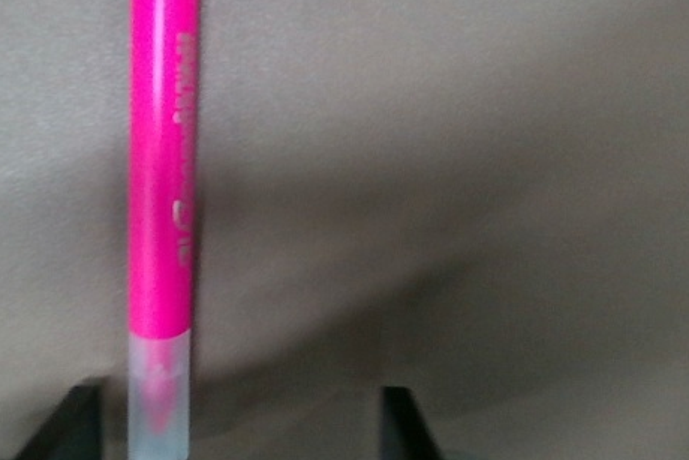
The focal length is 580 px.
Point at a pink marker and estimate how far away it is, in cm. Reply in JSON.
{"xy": [161, 198], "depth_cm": 13.2}
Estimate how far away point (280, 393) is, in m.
0.15
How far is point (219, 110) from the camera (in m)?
0.14
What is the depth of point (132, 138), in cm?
13.4
